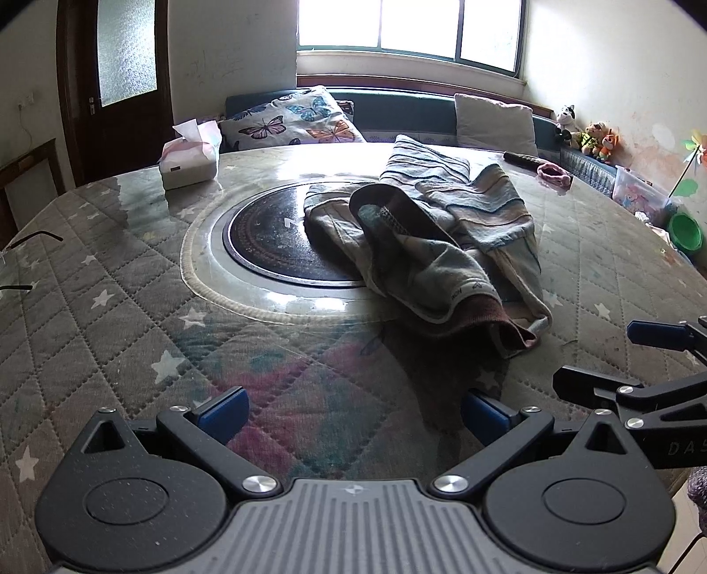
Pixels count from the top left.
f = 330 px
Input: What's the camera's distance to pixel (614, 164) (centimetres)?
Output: The depth is 155.3 centimetres.
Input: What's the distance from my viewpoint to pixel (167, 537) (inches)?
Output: It's about 1.6 inches away.
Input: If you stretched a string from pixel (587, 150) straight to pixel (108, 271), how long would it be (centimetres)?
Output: Approximately 256.6 centimetres.
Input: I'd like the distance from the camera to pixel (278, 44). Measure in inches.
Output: Pixel (278, 44) sits about 55.1 inches away.
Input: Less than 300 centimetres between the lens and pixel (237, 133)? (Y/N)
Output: Y
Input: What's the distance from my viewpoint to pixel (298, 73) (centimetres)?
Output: Depth: 196.7 centimetres.
